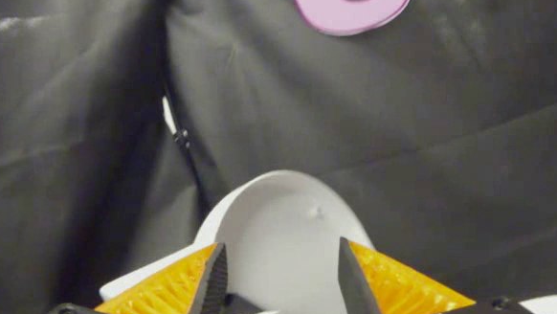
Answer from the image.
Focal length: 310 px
the spot at x=146, y=20 range from camera ... 61.5 centimetres.
the spot at x=74, y=77 range from camera ... 46.0 centimetres.
the spot at x=104, y=100 range from camera ... 51.1 centimetres.
the spot at x=45, y=203 range from camera ... 37.6 centimetres.
the spot at x=202, y=108 range from camera ... 70.3 centimetres.
